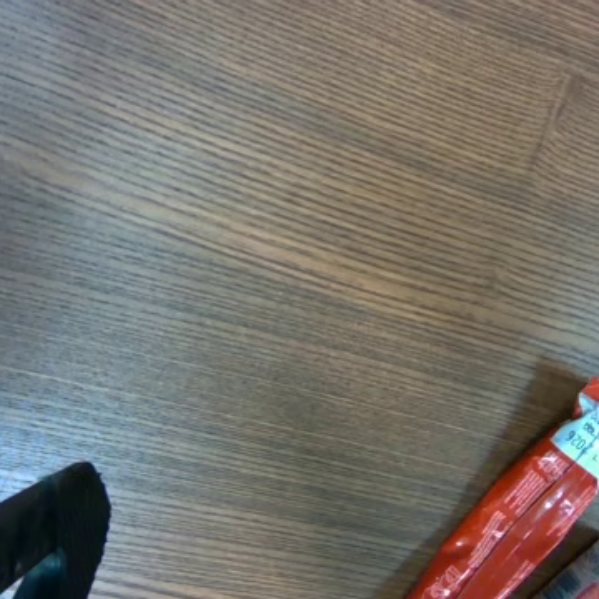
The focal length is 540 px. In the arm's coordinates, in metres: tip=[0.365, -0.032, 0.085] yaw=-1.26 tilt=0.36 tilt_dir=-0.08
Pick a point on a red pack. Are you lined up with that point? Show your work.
Red pack: pixel (511, 531)
Going straight down, the gripper lands at: (335, 362)
Offset right in the image ≈ 0.064 m
Offset up in the image ≈ -0.063 m
Image right, in the arm's axes = (cos(yaw), sin(yaw)) = (cos(-1.26), sin(-1.26)) = (0.306, -0.952)
Image up, in the arm's axes = (-sin(yaw), cos(yaw)) = (0.952, 0.306)
Move = offset right · image right + offset up · image up = 0.064 · (0.306, -0.952) + (-0.063) · (0.952, 0.306) = (-0.040, -0.080) m
New position = tip + move = (0.365, -0.032) + (-0.040, -0.080) = (0.325, -0.112) m
Distance to move = √((-0.040)² + (-0.080)²) = 0.089 m
Lined up (within 0.02 m)? 0.089 ≥ 0.02, so no
